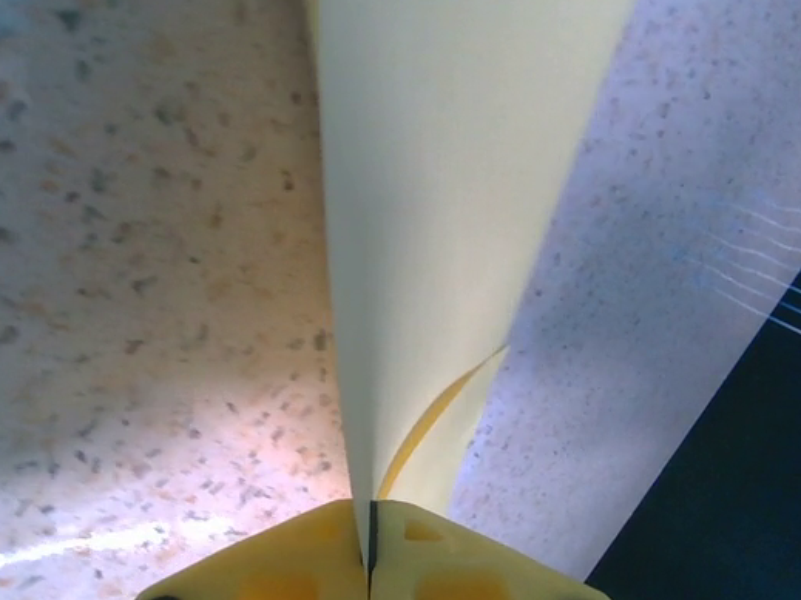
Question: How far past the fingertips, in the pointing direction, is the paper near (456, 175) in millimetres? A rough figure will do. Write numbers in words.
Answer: forty-six millimetres

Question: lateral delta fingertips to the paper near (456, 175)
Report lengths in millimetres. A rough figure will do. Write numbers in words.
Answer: right by sixteen millimetres

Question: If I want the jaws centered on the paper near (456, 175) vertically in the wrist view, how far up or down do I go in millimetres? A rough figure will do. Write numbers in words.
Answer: up by forty-four millimetres

